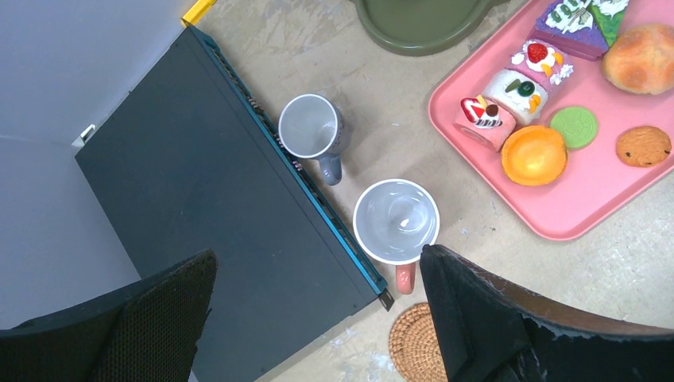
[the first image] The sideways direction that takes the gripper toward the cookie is right.
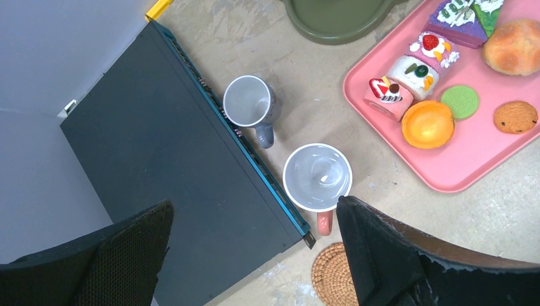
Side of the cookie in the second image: right.
